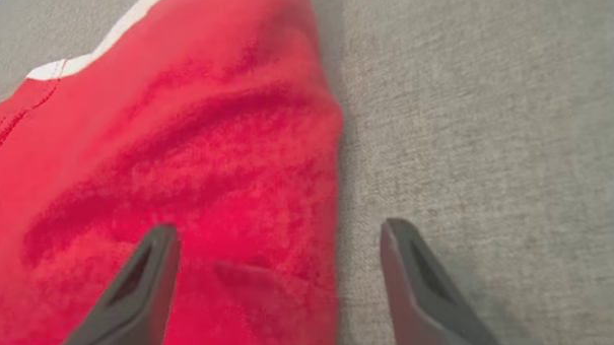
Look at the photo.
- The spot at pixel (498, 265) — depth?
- 10.3 centimeters
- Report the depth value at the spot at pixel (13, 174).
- 14.8 centimeters
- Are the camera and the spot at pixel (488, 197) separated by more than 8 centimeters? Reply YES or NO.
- YES
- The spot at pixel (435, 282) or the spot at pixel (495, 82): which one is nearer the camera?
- The spot at pixel (435, 282)
